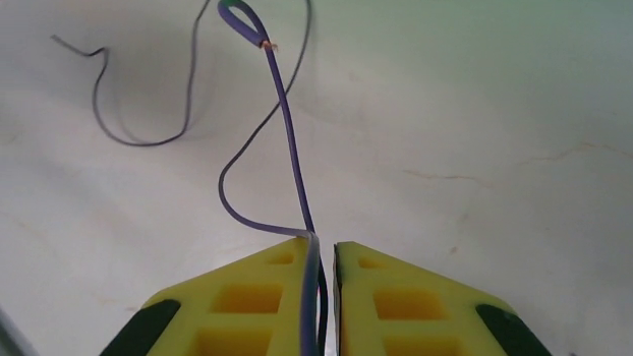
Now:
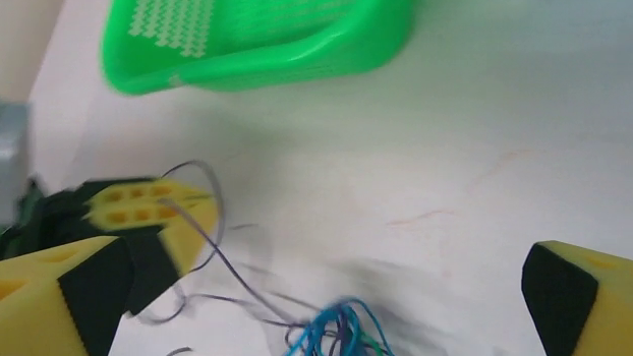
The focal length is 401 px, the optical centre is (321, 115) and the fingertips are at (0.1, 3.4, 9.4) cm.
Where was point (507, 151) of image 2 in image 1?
[584, 141]
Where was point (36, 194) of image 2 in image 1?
out of view
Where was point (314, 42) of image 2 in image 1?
out of view
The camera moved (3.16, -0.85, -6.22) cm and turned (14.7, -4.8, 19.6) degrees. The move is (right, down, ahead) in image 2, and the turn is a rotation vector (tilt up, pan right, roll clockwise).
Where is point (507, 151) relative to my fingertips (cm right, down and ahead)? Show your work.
Match in image 1: (584, 141)
Lens distortion: small
With the camera's turn undone = (584, 141) rotated by (-14.7, 4.8, -19.6) degrees = (652, 145)
Parallax in x = 652 − 507 = 145 px
Pixels from centre = 652 − 321 = 331 px
Depth = (focal length × move right − pixels from centre × move ahead) ÷ parallax = (401 × 3.16 − 331 × (-6.22)) ÷ 145 = (1267.16 − (-2058.82)) ÷ 145 = 3325.98 ÷ 145 = 22.9 cm
Right of the camera = (x − centre x) × depth ÷ focal length = (507 − 321) × 22.9 ÷ 401 = 10.6 cm
Down from the camera = (y − centre y) × depth ÷ focal length = (151 − 115) × 22.9 ÷ 401 = 2.1 cm
Offset = (right, down, depth) − fingertips = (10.6, 2.1, 22.9) − (0.1, 3.4, 9.4) = (10.5, -1.3, 13.5) cm
Would closing now pinch that exact spot? no
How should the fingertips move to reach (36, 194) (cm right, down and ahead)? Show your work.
Match in image 1: out of view, so can't triangulate
Estimated depth ≈ 21.8 cm
Right of the camera ≈ -15.7 cm
Down from the camera ≈ 4.3 cm
Offset = (right, down, depth) − fingertips = (-15.7, 4.3, 21.8) − (0.1, 3.4, 9.4) = (-15.8, 0.9, 12.4) cm
Would closing now pinch that exact spot? no
